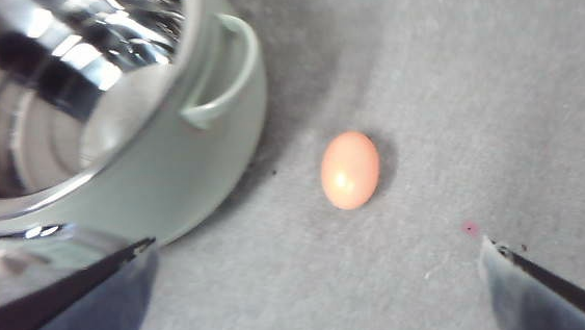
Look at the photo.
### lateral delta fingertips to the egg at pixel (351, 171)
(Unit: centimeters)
Right by 1.4 centimeters.

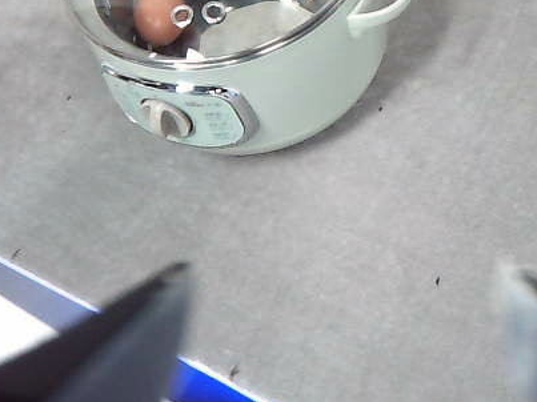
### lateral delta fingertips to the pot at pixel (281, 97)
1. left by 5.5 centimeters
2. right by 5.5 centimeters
1. left by 5.5 centimeters

